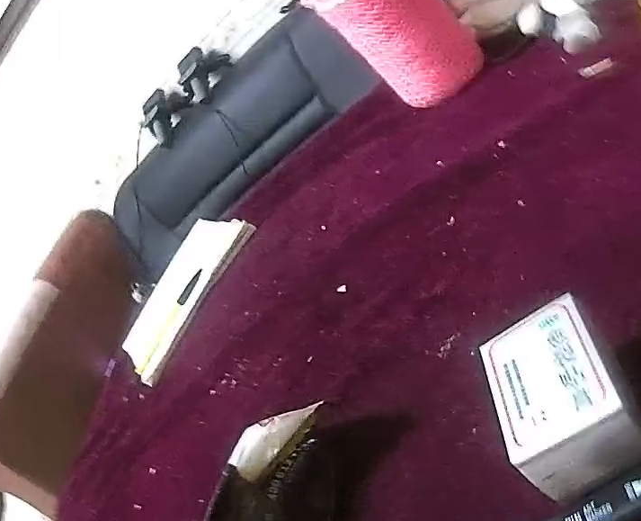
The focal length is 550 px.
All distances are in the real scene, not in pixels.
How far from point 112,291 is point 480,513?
1.785 metres

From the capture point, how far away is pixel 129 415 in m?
0.523

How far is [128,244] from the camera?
1.741 metres

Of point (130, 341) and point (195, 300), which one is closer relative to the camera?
point (195, 300)

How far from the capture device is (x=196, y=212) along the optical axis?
1.605 m

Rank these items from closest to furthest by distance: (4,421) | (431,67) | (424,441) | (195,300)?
1. (424,441)
2. (431,67)
3. (195,300)
4. (4,421)

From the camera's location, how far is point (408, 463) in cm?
20.7

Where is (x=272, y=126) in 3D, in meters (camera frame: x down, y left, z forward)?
(-0.357, 0.135, 1.441)

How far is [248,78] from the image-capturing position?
1438mm

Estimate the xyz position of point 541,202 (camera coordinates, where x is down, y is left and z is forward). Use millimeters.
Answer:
(-31, -104, 252)

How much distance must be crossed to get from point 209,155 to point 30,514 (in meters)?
1.932

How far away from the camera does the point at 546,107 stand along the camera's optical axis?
0.307 m

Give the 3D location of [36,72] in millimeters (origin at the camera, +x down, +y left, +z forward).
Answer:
(-693, 993, 1653)

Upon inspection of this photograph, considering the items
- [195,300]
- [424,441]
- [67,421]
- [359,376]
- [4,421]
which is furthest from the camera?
[67,421]

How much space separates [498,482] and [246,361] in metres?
0.241

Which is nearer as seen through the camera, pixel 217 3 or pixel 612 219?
pixel 612 219

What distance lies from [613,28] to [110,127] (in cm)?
175.0

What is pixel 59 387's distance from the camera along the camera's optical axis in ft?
4.783

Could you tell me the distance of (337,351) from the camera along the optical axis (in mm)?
300

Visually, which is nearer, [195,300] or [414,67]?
[414,67]

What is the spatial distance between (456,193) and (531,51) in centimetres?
15.5

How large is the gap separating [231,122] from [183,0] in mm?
468

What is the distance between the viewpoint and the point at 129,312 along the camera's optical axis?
178.2 centimetres
